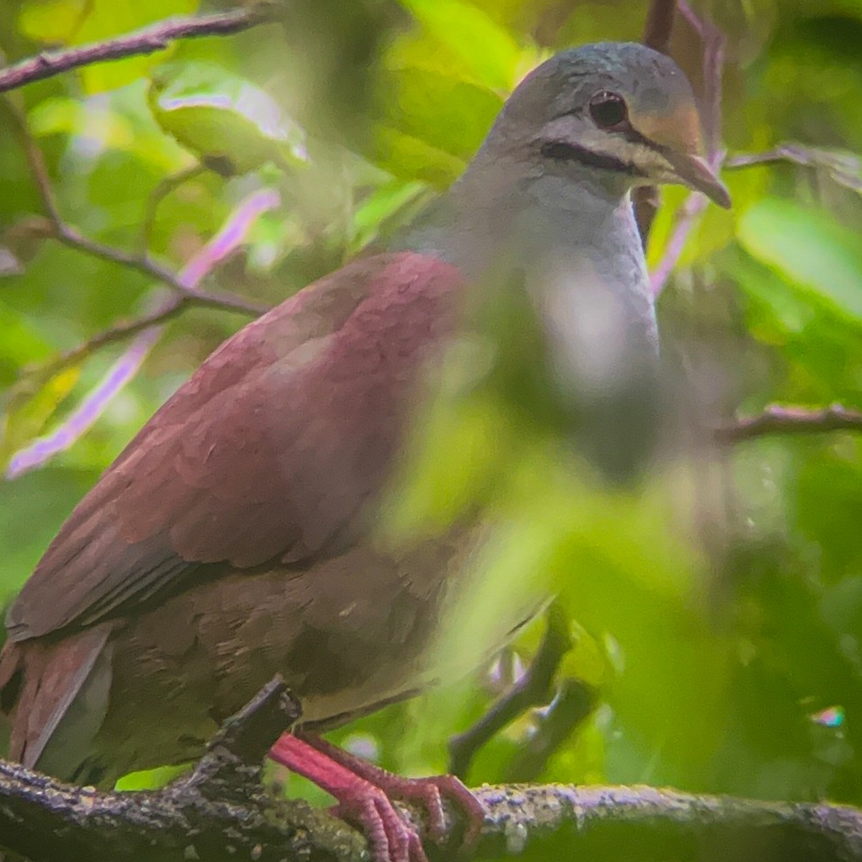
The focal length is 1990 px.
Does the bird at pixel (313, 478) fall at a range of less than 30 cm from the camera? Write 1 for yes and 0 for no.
0
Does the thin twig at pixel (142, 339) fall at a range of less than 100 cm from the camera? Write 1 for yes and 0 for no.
1
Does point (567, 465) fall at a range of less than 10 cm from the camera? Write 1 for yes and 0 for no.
0
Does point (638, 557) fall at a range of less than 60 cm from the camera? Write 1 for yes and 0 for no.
1
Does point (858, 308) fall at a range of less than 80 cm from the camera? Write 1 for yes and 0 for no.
1
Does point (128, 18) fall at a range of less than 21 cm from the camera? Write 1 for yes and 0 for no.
0
